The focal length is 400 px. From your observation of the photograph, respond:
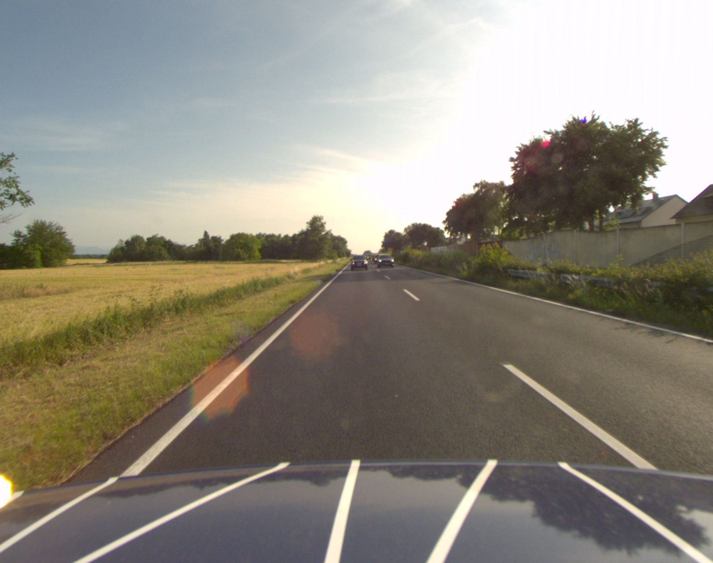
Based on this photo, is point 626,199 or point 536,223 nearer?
point 626,199

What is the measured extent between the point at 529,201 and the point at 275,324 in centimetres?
4281

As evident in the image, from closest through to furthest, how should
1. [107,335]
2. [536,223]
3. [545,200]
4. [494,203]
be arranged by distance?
[107,335] < [545,200] < [536,223] < [494,203]

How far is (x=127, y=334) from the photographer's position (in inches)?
470

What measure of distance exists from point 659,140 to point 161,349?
47572mm

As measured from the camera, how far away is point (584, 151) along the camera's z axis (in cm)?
3862

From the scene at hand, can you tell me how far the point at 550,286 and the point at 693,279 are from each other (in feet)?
20.0

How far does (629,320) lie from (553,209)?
41750 millimetres

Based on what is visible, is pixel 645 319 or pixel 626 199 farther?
pixel 626 199

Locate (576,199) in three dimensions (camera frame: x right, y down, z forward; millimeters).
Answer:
(21185, -7923, 38339)

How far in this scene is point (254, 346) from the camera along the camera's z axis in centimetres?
778

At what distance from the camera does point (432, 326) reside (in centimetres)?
921

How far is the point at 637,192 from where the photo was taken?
38.0m

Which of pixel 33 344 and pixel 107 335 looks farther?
pixel 107 335

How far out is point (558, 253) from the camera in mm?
39193

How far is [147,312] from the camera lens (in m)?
13.3

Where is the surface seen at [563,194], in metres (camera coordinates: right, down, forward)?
(23.46, -9.83, 44.99)

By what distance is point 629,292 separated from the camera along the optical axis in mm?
10540

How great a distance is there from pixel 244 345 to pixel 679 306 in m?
9.23

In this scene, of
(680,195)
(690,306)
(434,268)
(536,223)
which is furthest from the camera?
(680,195)

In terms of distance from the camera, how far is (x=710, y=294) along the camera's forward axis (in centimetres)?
820

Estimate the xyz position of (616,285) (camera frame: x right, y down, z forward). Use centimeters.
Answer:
(704, 7, 1093)

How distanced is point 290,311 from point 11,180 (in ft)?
86.0
